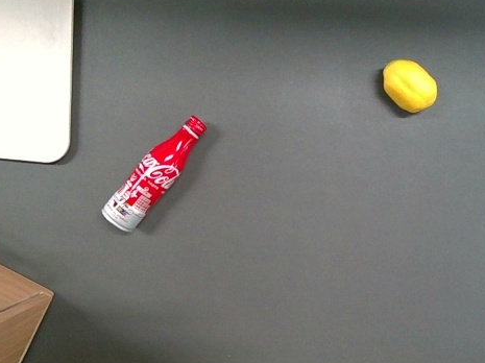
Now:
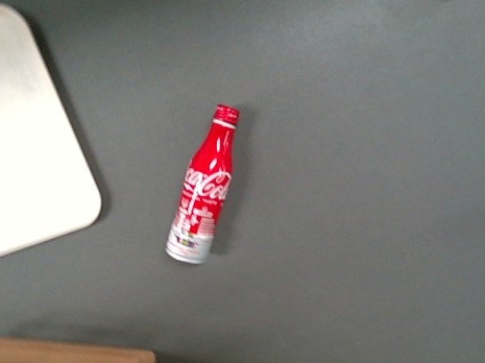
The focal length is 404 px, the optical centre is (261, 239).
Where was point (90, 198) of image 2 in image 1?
[58, 143]
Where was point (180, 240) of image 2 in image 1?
[116, 206]
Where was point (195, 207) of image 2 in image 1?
[140, 184]
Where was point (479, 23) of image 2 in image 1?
[410, 143]
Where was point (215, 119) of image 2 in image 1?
[185, 125]
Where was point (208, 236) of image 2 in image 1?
[140, 211]
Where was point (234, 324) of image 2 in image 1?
[132, 296]
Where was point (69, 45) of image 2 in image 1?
[99, 20]
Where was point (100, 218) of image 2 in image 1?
[60, 162]
